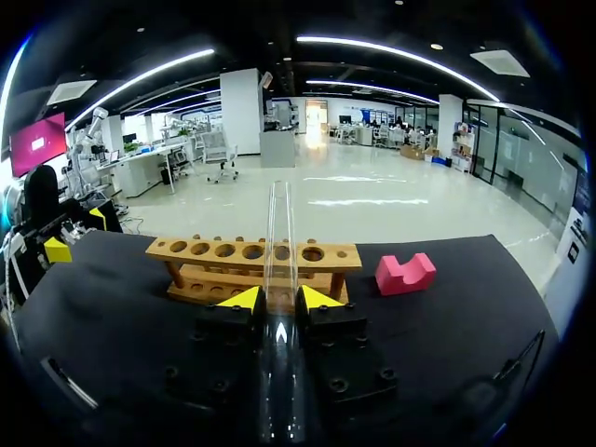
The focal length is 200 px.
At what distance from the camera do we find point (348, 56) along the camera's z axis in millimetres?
3451

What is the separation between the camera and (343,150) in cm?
523.9

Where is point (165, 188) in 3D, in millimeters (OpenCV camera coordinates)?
(-2221, -517, 3106)

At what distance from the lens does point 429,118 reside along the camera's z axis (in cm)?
499.8

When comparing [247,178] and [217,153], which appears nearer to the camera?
[217,153]

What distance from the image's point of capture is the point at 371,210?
2251 millimetres

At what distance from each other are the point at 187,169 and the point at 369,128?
560.1 cm

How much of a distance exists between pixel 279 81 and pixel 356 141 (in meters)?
3.156

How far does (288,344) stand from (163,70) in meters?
5.512

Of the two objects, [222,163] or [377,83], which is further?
[377,83]

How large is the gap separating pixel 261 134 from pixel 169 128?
2.337m

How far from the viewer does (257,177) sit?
3.327 meters

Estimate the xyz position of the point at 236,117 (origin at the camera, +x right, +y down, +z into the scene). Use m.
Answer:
(-1.297, -2.558, 4.520)

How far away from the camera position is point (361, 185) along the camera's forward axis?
3004 millimetres

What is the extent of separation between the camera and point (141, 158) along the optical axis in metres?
2.828

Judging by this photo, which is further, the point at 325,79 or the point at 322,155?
the point at 325,79

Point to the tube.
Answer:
(277,215)

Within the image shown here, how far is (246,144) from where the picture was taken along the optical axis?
4.842 metres
